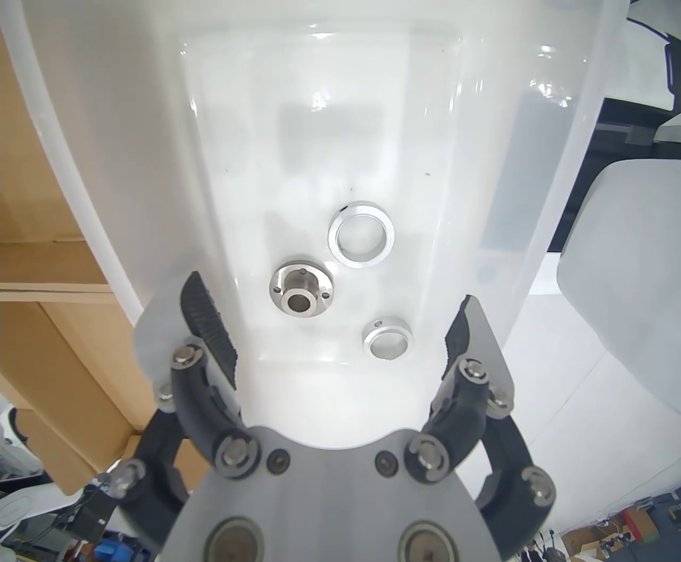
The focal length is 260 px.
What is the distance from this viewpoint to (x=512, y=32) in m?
0.134

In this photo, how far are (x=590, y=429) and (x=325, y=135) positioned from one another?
2.525 feet

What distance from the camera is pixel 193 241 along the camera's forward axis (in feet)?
0.616

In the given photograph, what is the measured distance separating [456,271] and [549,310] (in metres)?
0.179

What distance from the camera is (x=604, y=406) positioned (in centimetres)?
45.2

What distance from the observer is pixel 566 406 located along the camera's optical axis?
430 millimetres

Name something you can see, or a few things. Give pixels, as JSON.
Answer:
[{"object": "clear tray", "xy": [107, 160]}]

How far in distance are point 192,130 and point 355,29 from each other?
118mm

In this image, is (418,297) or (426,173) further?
(418,297)

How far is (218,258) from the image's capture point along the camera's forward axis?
212 millimetres

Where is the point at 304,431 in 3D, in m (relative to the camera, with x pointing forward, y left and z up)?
(0.351, 0.039, -0.205)

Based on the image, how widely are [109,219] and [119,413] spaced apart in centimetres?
37.7

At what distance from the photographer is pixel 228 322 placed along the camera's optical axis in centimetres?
24.6

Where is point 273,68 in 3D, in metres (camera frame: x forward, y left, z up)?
(0.148, 0.035, 0.130)

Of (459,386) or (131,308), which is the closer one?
(459,386)

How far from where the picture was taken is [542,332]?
0.318 meters

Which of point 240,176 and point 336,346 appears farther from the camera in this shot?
point 336,346

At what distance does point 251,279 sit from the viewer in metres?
0.225
